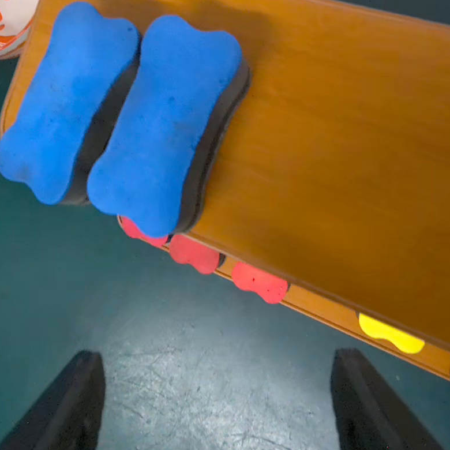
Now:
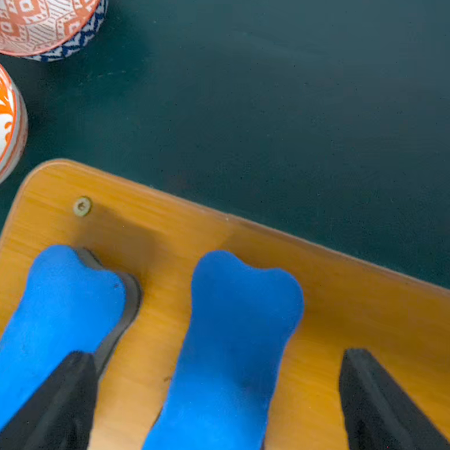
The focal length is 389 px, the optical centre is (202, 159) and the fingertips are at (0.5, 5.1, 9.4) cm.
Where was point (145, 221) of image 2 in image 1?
out of view
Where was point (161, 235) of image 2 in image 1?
[172, 6]
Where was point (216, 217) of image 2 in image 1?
out of view
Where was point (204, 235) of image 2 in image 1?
[213, 0]
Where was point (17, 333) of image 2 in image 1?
[45, 75]
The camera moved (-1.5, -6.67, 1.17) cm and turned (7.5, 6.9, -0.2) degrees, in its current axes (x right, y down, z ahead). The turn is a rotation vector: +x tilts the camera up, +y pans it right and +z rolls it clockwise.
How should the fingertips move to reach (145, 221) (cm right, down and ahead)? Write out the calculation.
Match in image 1: out of view, so can't triangulate
Depth by eye ≈ 15.7 cm
Right of the camera ≈ -2.3 cm
Down from the camera ≈ 2.3 cm
Offset = (right, down, depth) − fingertips = (-2.3, 2.3, 15.7) − (0.5, 5.1, 9.4) = (-2.8, -2.8, 6.3) cm
Between the fingers? no
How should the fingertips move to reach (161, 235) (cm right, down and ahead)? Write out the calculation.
Match in image 1: (172, 6)
Lens distortion: small, but non-square pixels can throw off triangulation
Depth by eye ≈ 15.5 cm
Right of the camera ≈ -1.6 cm
Down from the camera ≈ 2.8 cm
Offset = (right, down, depth) − fingertips = (-1.6, 2.8, 15.5) − (0.5, 5.1, 9.4) = (-2.1, -2.3, 6.1) cm
Between the fingers? no
